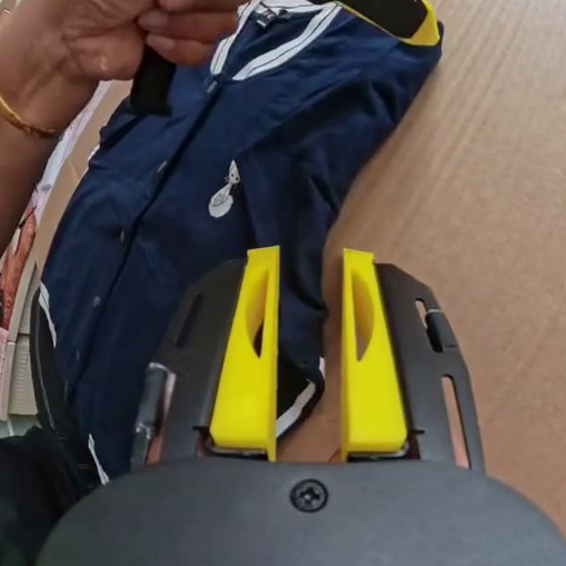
Query: Compare the depth of the point at column 492, row 222 and the point at column 258, row 40. Which is farther? Format: JSON
Result: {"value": "point at column 258, row 40"}
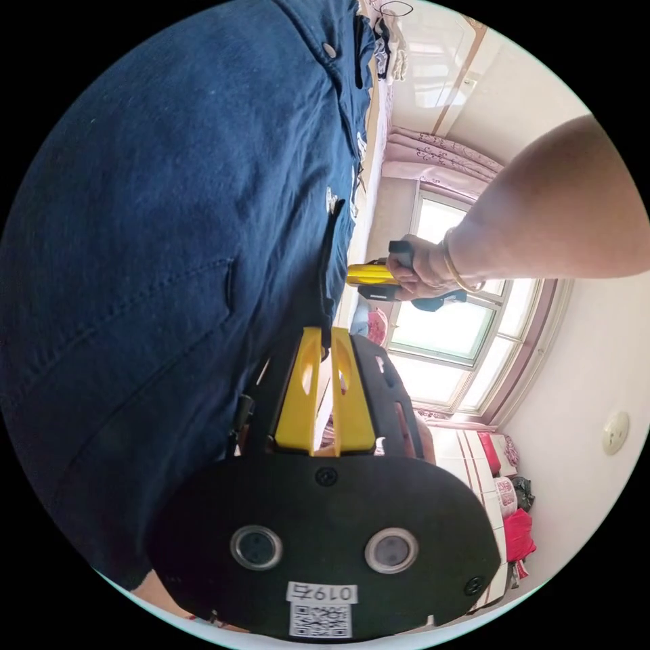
Query: Compare the depth of the point at column 481, row 301 and the point at column 223, row 387. Which is farther? Format: JSON
Result: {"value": "point at column 481, row 301"}
